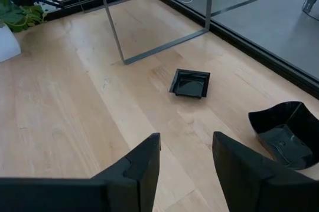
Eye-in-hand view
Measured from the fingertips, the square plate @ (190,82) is 0.25 m away.
